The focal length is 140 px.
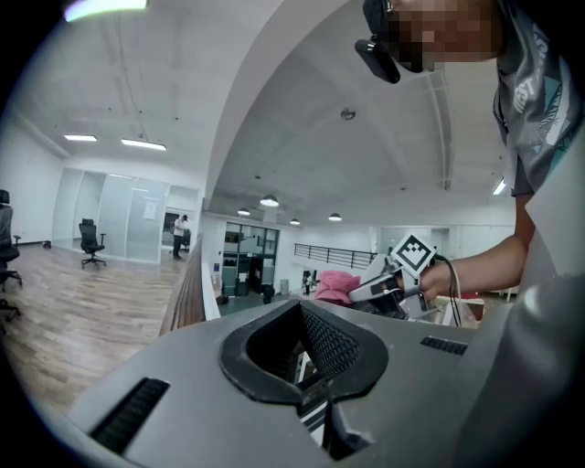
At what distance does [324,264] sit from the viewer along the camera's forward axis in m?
7.620

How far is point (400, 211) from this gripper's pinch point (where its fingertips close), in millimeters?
5921

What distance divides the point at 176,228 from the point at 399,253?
5930 mm

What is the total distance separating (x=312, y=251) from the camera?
853.5cm

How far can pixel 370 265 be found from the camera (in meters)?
4.066

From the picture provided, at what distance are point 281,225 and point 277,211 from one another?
1.773 meters

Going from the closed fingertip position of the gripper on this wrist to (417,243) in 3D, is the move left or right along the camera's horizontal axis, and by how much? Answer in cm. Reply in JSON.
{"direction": "right", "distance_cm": 20.7}

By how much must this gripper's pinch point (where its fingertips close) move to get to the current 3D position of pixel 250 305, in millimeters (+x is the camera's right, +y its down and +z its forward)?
(-2618, 3987, 6839)

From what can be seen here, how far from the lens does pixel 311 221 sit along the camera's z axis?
26.641 ft

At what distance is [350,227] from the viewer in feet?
22.502

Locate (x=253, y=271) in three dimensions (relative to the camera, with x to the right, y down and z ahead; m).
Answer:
(-2.947, 2.587, 8.792)

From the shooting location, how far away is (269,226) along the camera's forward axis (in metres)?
8.872

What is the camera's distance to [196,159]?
11.657 ft

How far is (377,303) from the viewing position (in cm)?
25.6

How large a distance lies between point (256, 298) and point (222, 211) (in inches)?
219.34

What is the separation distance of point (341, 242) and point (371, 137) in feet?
18.274

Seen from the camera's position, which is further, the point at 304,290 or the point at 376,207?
the point at 304,290

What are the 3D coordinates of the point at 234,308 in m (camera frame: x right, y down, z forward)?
(-3.292, 3.918, 6.291)

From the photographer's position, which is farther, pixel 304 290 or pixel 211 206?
pixel 304 290

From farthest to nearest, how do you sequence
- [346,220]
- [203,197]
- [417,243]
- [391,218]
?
1. [346,220]
2. [391,218]
3. [203,197]
4. [417,243]

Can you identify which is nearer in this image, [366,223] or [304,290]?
[366,223]

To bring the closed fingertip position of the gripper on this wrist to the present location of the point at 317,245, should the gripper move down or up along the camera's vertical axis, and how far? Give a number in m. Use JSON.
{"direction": "down", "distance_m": 0.691}

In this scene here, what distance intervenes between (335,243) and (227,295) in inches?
266.20

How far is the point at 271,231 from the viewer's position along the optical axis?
30.608 feet

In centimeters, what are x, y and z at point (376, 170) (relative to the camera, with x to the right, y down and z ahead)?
(202.6, -163.2, 312.7)

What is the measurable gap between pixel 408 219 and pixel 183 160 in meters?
8.040

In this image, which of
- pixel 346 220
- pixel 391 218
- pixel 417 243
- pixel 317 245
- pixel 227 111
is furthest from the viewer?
pixel 317 245
